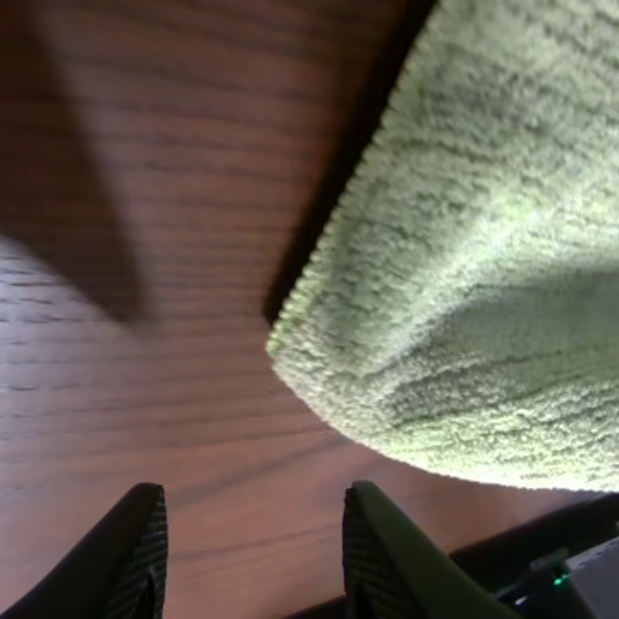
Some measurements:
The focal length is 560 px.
lateral correction for the cloth located at (568,258)	right
the cloth located at (568,258) up/down from approach axis (gripper frame)	up: 1in
the cloth located at (568,258) distance from lens	5in
